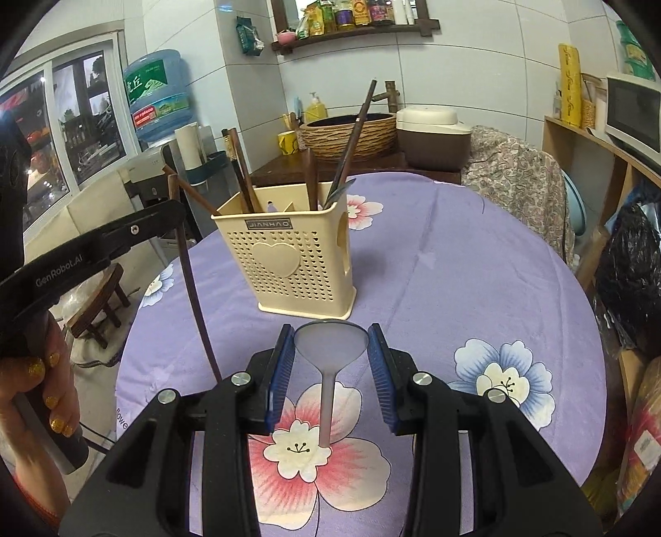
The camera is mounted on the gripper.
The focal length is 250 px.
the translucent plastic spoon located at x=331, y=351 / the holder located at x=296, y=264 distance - 16.1 cm
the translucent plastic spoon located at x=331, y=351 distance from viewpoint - 11.7 cm
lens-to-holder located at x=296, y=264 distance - 26.8 cm
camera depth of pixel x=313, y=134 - 78.3 cm
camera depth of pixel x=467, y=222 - 42.9 cm
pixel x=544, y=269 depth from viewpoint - 30.1 cm
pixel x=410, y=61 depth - 79.7 cm
